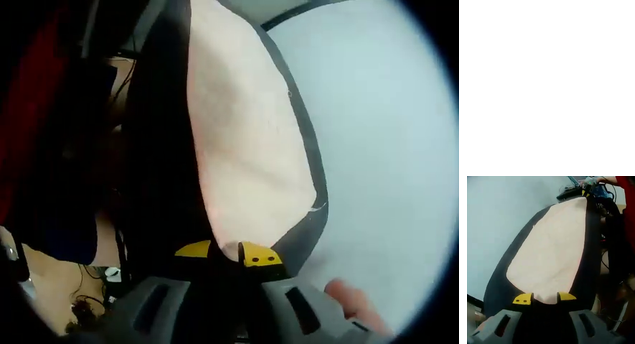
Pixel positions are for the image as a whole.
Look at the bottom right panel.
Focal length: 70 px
Depth comparison between the spot at column 502, row 267 and the spot at column 502, row 244: which is farther? Use a full sentence.
Of the spot at column 502, row 267 and the spot at column 502, row 244, the camera is farther from the spot at column 502, row 244.
Give me the range from the camera to the spot at column 607, row 271. Use a full sentence.
The photo places the spot at column 607, row 271 at a depth of 11.9 in.
Is the spot at column 528, row 241 or the spot at column 531, row 198 the nearer one? Use a full sentence.
Comparing the spot at column 528, row 241 with the spot at column 531, row 198, the nearer to the camera is the spot at column 528, row 241.
